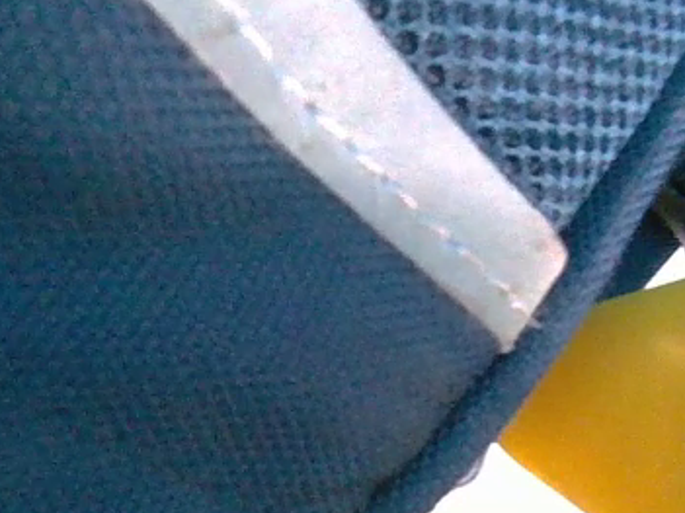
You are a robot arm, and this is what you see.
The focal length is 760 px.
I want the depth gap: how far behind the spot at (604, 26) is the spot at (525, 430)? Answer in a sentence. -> The spot at (525, 430) is 3.2 cm farther back.
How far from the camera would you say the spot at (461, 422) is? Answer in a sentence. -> That's 6.1 cm.
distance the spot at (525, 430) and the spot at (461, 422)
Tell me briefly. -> Around 2.7 cm, point to point.
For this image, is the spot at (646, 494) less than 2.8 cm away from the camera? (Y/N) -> N.
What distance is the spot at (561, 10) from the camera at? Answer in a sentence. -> The camera is 5.1 cm from the spot at (561, 10).
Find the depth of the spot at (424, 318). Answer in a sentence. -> I'd say 5.5 cm.
